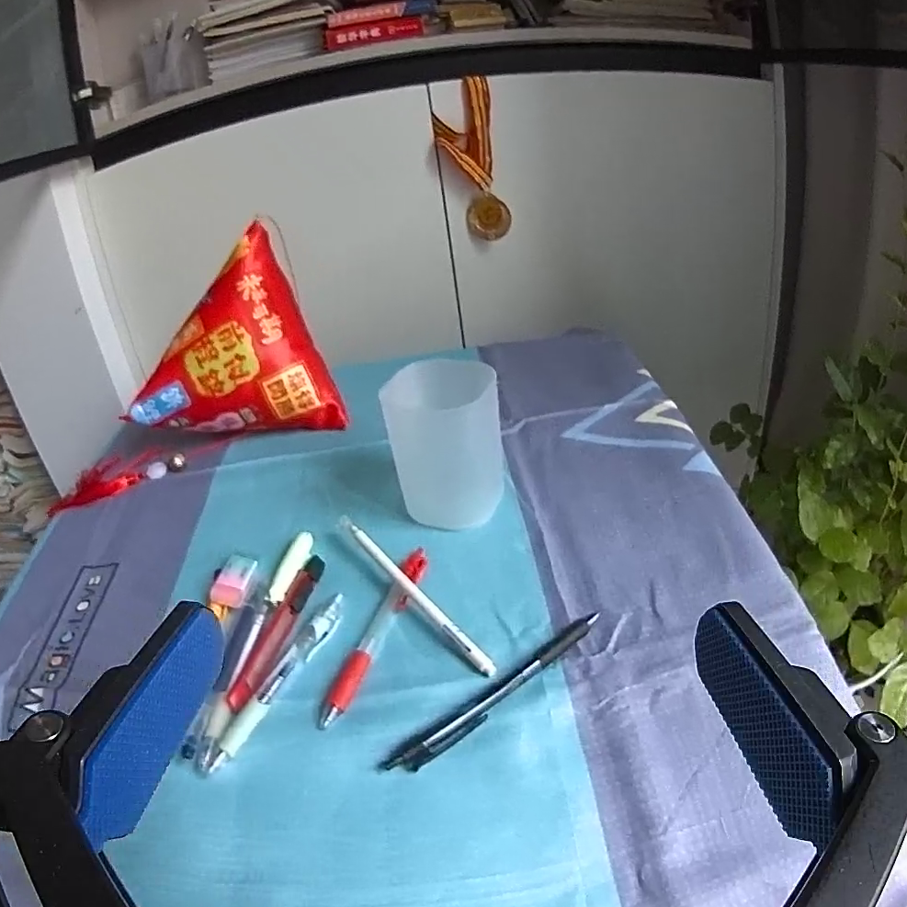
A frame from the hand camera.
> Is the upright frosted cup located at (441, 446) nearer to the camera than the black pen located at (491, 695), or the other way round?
The black pen is closest.
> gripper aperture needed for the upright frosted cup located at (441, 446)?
0.071m wide.
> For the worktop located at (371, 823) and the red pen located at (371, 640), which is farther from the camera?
Looks like the red pen.
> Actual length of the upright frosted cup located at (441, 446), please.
It's about 0.118m long.
